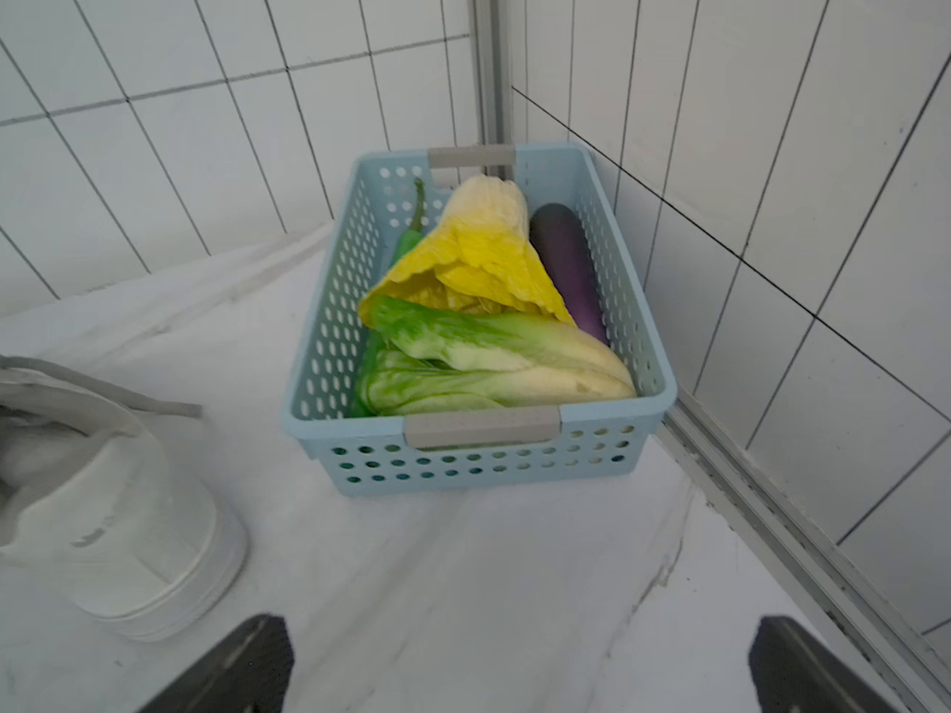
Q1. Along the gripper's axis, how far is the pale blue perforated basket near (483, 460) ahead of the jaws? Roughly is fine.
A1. about 17 cm

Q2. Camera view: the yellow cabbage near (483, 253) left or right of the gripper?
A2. left

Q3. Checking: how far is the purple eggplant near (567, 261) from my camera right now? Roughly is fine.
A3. about 40 cm

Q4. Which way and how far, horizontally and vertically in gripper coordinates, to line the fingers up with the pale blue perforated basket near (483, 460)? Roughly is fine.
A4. left: 2 cm / down: 9 cm

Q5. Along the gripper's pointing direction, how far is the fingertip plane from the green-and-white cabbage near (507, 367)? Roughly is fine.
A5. about 18 cm

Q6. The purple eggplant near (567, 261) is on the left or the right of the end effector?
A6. right

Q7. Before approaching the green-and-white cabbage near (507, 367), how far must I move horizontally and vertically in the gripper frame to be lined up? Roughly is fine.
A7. left: 1 cm / down: 4 cm

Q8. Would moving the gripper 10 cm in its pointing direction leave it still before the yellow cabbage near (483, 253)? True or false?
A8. true

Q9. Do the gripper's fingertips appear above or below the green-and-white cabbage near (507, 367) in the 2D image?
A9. below

